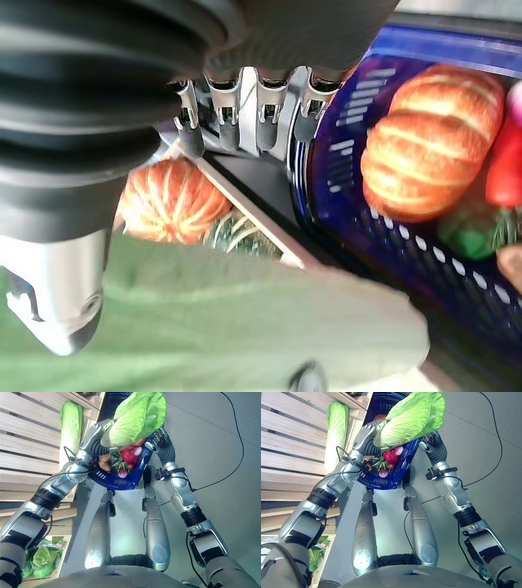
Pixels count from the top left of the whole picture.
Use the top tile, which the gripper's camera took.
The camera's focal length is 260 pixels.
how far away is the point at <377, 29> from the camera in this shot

around 78 mm

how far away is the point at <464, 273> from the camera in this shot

around 377 mm

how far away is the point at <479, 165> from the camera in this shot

around 305 mm

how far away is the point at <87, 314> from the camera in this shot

around 76 mm

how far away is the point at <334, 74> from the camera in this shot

around 102 mm

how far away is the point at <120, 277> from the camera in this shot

around 104 mm

